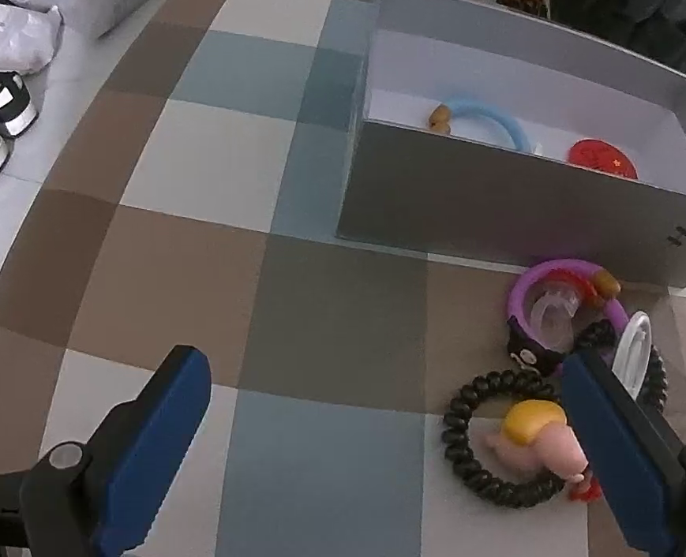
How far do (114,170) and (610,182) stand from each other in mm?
193

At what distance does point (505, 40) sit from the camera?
200 mm

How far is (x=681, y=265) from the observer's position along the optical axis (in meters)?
0.185

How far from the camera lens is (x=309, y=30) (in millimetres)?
252

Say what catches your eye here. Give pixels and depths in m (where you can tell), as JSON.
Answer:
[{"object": "purple ring", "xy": [564, 297]}, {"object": "red disc", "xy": [603, 156], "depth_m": 0.229}, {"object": "blue ring", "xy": [489, 120]}]

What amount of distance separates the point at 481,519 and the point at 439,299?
84mm

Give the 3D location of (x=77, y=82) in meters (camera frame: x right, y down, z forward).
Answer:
(-0.503, -0.347, 0.757)

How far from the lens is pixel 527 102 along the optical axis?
0.229 m

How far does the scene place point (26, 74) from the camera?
737mm

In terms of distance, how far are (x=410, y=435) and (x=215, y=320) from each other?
77 mm

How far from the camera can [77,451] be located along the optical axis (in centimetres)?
7.5

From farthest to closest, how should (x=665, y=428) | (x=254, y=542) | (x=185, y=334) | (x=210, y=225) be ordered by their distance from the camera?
(x=210, y=225) > (x=185, y=334) > (x=254, y=542) > (x=665, y=428)

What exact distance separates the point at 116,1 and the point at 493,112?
2.986 ft

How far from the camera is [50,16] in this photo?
29.58 inches

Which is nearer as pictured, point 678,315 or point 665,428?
point 665,428

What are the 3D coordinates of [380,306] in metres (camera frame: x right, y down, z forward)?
(0.014, 0.010, 0.179)

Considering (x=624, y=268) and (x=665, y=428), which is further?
(x=624, y=268)

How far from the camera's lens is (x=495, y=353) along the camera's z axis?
17.6 cm
